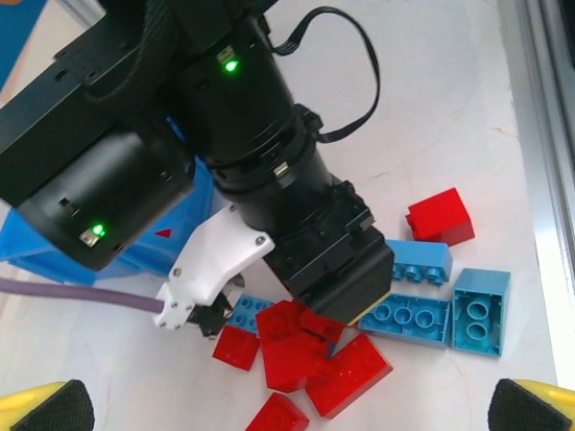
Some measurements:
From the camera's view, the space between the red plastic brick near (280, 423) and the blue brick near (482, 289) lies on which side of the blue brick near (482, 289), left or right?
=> left
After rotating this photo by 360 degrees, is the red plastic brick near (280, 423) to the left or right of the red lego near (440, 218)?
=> left
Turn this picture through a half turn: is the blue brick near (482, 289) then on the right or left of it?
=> left
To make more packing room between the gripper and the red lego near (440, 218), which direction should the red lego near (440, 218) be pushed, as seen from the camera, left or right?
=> right
